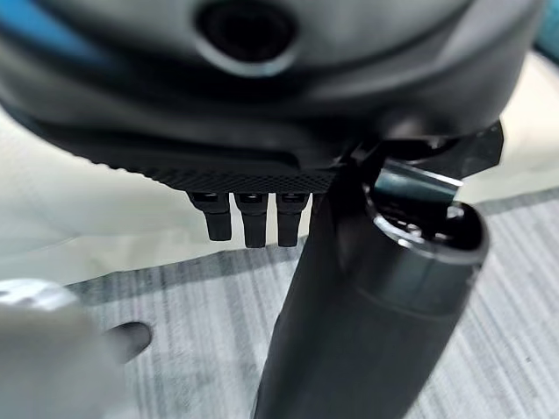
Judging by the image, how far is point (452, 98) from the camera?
0.167 feet

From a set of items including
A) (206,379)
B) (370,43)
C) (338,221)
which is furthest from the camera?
(206,379)

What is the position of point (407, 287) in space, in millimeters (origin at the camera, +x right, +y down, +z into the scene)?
(29, 18, 58)

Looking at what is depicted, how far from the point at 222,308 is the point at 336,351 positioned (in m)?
0.595

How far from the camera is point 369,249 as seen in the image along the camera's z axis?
59 mm

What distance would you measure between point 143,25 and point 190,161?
0.100ft

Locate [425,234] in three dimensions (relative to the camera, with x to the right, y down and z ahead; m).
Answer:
(0.033, 0.006, 0.059)

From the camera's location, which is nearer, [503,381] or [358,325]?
[358,325]

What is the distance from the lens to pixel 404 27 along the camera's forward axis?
0.042 m

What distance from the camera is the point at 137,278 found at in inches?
24.78

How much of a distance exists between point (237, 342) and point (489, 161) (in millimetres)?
617

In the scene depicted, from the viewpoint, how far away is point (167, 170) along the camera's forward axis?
0.075 m

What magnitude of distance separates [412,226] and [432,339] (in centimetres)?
3.0

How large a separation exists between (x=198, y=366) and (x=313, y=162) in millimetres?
631

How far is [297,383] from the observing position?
0.083 m

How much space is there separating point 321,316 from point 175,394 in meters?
0.628

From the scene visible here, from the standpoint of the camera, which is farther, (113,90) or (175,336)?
(175,336)

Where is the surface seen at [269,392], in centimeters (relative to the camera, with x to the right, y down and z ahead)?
(-0.4, 7.0, 10.0)

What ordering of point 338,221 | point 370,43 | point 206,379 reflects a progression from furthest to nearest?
1. point 206,379
2. point 338,221
3. point 370,43

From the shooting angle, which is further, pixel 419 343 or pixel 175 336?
pixel 175 336

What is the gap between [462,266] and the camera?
56 mm

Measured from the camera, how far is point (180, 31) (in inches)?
1.77

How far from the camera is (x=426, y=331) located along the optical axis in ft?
0.206
